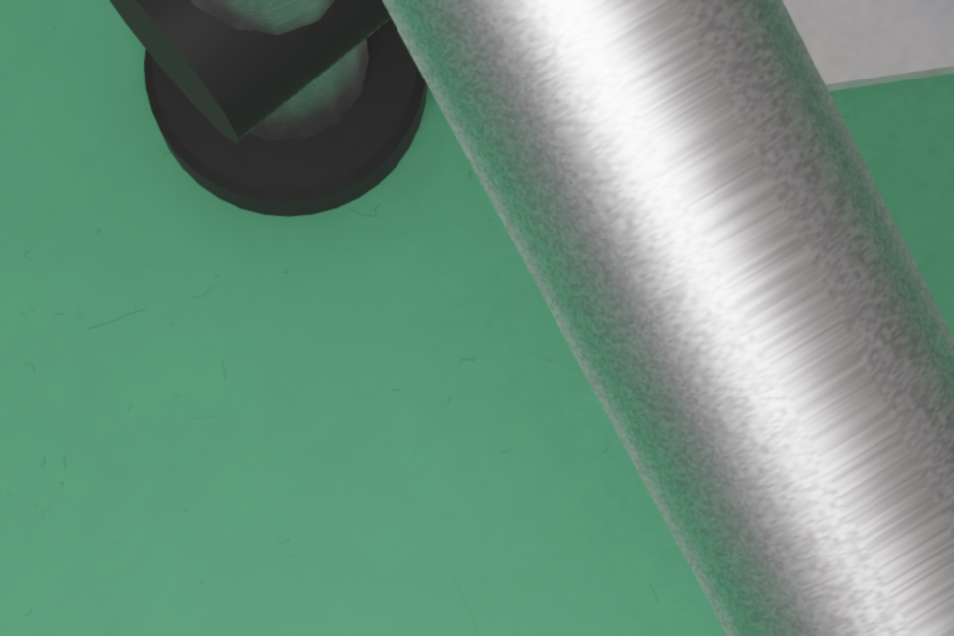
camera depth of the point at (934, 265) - 1140 millimeters
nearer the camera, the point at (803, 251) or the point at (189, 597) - The point at (803, 251)
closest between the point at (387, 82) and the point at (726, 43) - The point at (726, 43)
